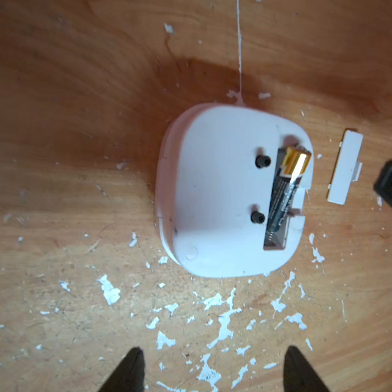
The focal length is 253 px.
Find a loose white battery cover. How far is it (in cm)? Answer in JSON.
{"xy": [343, 167], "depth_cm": 21.6}
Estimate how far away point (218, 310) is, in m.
0.195
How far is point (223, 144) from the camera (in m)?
0.127
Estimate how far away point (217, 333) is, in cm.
20.0
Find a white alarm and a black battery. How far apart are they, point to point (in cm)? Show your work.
White alarm: at (212, 196), depth ≈ 13.0 cm
Black battery: at (285, 196), depth ≈ 14.5 cm
Difference in the image plane ≈ 4.2 cm
Depth difference = 14.5 − 13.0 = 1.5 cm
Straight-line distance = √(difference in the image plane² + depth difference²) = √(4.2² + 1.5²) = 4.5 cm
